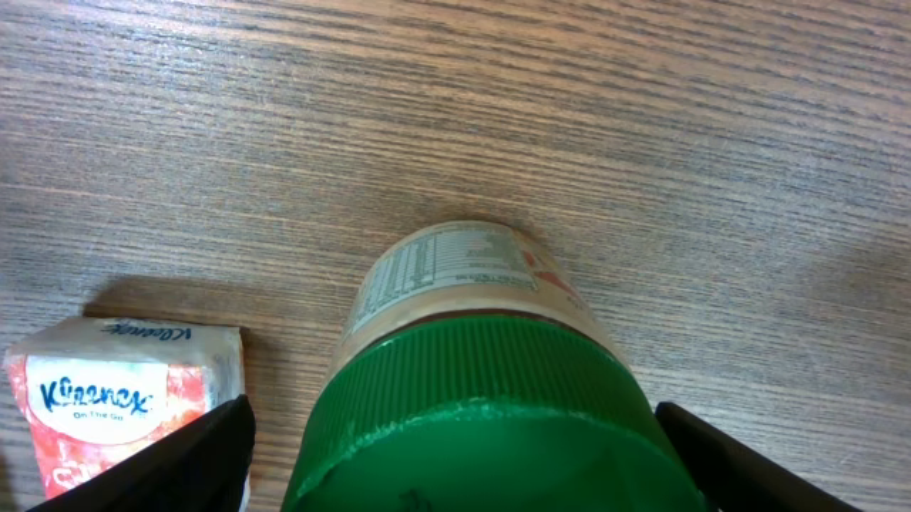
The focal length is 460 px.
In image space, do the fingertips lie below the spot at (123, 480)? No.
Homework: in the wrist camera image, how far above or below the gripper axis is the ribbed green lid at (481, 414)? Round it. Offset is 1 inch up.
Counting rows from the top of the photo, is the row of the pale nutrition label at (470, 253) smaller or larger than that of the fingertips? The row number is smaller for the pale nutrition label at (470, 253).
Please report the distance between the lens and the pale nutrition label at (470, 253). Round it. Maybe 4 inches.
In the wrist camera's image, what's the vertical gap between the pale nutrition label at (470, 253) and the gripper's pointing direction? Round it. Moving 1 inch up aligns it.
